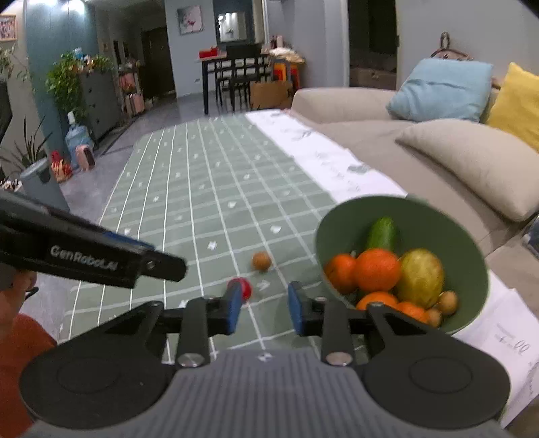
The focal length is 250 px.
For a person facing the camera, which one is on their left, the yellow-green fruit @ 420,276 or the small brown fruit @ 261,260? the yellow-green fruit
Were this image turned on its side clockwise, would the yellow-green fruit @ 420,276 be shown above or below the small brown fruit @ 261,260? below
